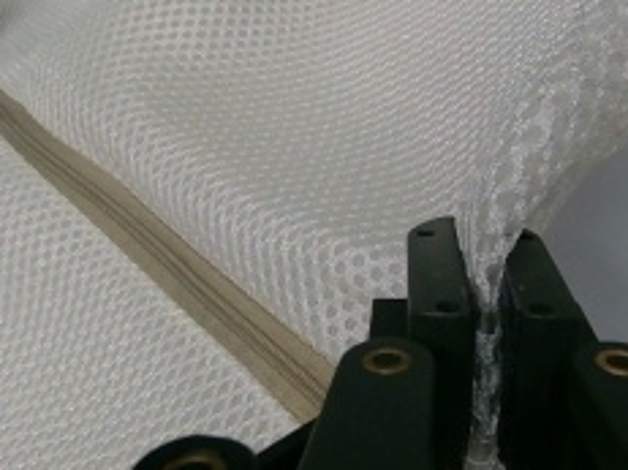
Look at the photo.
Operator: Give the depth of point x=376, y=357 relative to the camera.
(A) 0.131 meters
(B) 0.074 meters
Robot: (B) 0.074 meters
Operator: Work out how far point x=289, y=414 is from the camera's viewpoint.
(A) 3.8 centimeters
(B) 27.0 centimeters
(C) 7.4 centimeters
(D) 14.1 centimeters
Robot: (D) 14.1 centimeters
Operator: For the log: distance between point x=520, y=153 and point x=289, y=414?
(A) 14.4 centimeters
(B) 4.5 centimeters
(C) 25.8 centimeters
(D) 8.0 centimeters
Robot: (D) 8.0 centimeters
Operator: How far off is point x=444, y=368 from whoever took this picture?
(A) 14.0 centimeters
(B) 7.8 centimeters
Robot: (B) 7.8 centimeters
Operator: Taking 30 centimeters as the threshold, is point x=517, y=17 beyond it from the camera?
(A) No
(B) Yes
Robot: (A) No
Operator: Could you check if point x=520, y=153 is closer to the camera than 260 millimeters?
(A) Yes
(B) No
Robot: (A) Yes
